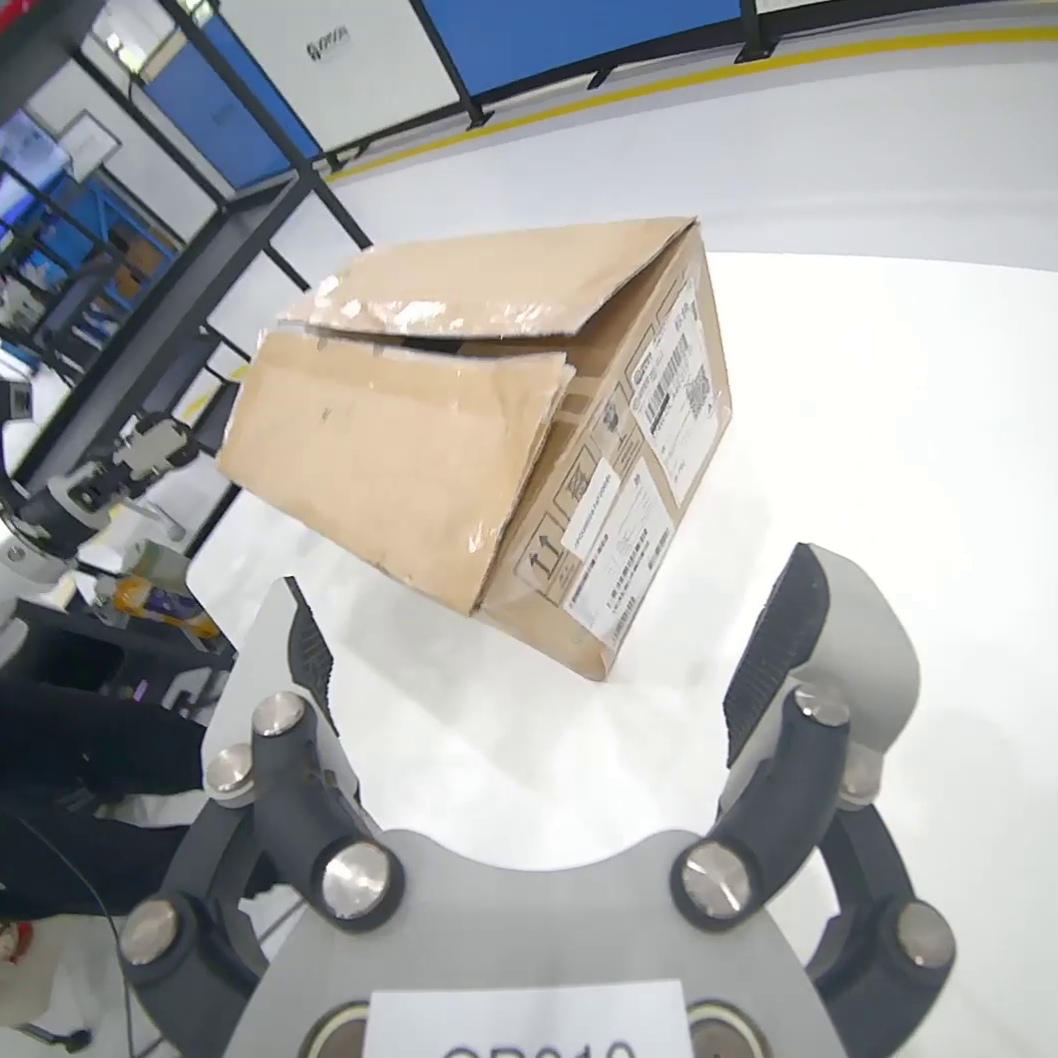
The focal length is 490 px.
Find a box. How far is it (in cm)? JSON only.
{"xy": [506, 417], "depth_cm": 22.7}
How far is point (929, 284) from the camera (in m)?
0.362
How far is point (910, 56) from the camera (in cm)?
142.5
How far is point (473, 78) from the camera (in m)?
2.399
